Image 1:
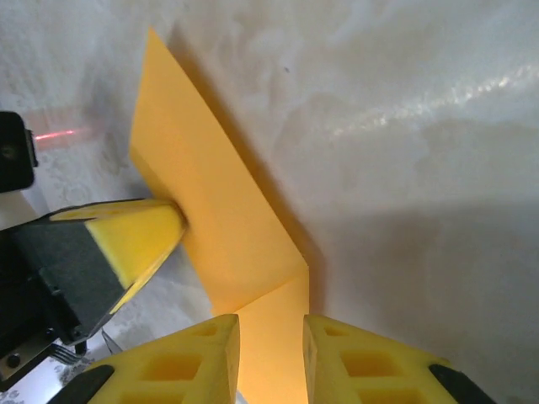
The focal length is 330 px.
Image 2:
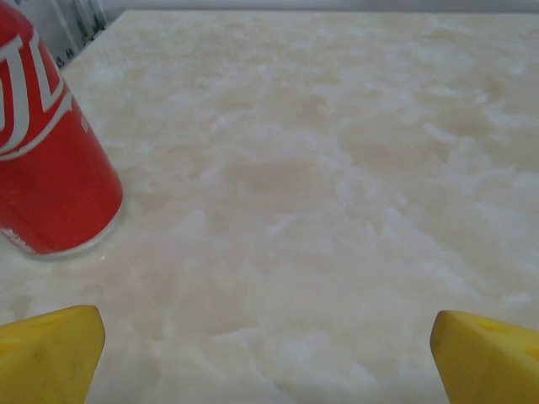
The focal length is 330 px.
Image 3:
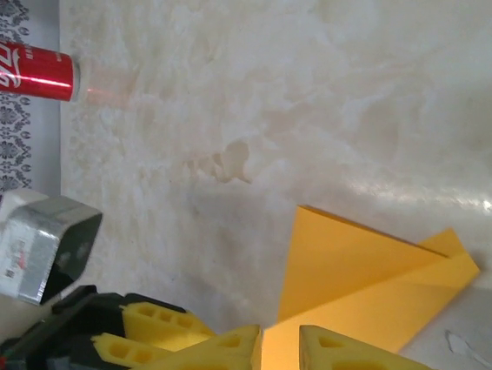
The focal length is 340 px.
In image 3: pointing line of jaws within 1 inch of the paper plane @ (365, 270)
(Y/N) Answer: N.
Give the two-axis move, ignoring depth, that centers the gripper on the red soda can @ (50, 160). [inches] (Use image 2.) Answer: 3.7 inches left and 1.1 inches up should do it.
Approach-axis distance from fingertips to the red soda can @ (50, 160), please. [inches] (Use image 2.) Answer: The red soda can @ (50, 160) is 2.6 inches ahead.
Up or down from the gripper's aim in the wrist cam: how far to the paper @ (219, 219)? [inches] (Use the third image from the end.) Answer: Approximately 0.3 inches up.
